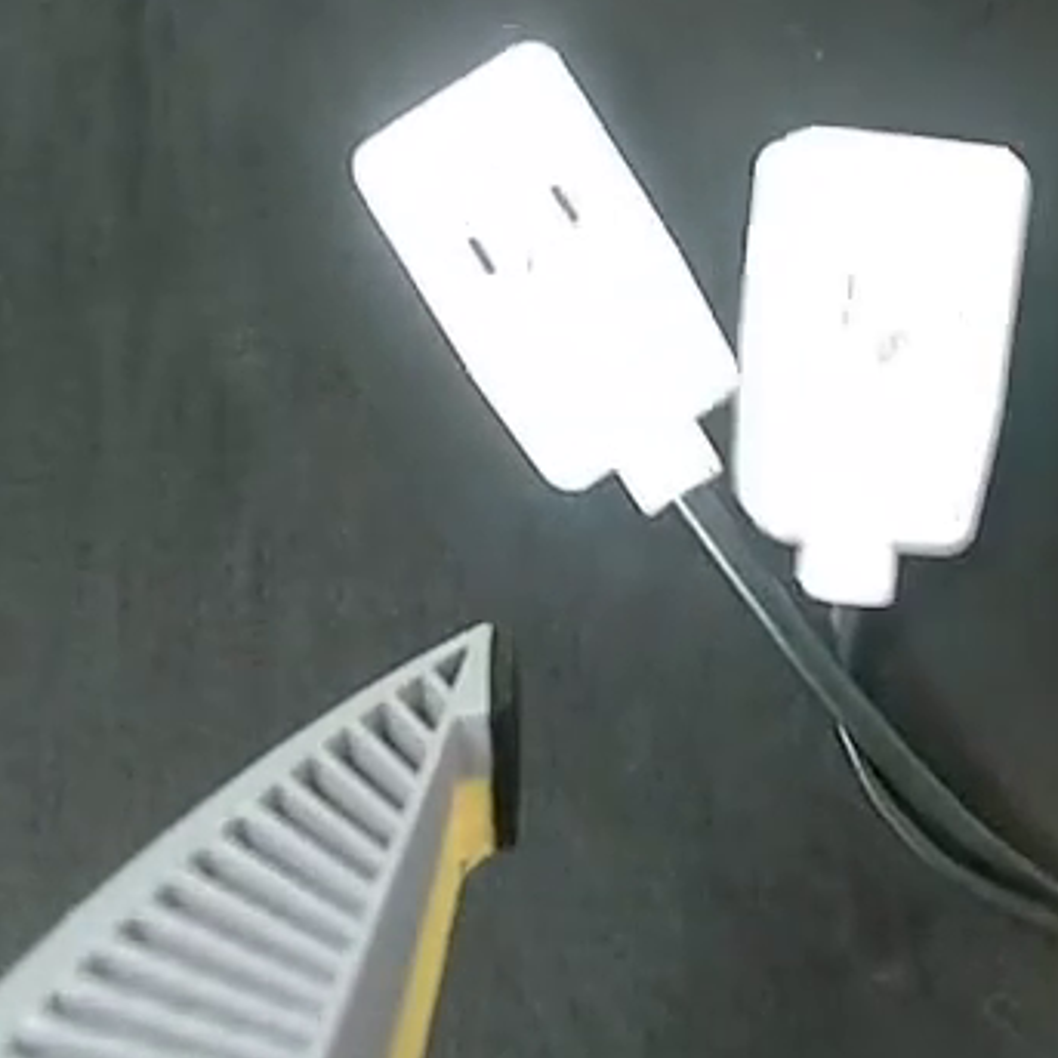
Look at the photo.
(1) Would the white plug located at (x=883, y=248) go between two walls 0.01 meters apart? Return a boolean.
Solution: false
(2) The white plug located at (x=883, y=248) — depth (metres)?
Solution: approximately 0.162 meters
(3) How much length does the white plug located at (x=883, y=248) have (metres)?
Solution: approximately 0.055 meters
